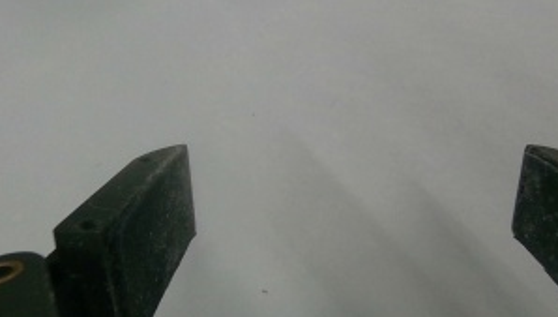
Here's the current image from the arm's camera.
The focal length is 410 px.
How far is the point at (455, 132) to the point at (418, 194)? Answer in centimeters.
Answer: Somewhere around 2.6 centimeters.
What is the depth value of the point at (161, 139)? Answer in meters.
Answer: It's roughly 0.156 meters from the lens.
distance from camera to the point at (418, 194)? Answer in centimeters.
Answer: Estimated at 12.7 centimeters.
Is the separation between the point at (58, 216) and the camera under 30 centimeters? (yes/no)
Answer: yes
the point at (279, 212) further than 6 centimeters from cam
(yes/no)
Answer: yes
